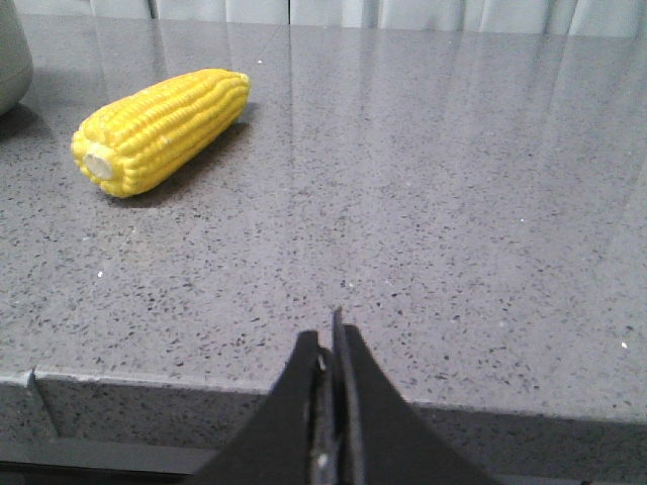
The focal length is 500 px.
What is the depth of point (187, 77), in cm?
34.2
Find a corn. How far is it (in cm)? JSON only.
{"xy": [137, 138], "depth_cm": 26.6}
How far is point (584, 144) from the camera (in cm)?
37.0
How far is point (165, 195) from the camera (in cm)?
29.5
